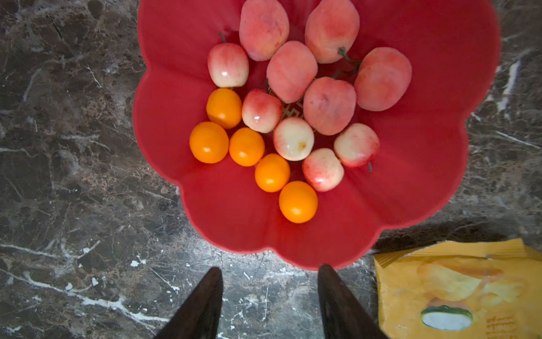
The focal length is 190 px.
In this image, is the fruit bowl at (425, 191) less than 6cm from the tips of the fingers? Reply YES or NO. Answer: NO
